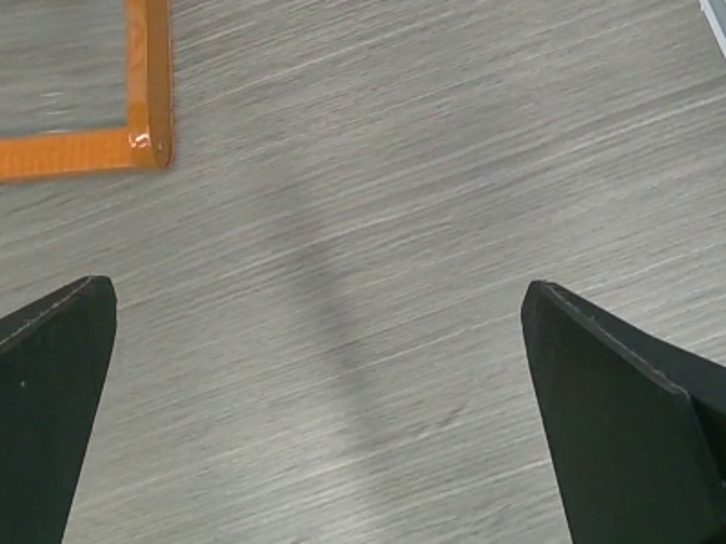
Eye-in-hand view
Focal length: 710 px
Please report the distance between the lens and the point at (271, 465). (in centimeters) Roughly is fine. 34 cm
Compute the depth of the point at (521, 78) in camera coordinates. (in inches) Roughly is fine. 14 in
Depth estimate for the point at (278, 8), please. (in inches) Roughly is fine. 14 in
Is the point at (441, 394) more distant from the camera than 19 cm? Yes
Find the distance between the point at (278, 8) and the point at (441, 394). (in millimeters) 213 mm
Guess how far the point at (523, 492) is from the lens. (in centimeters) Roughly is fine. 34 cm
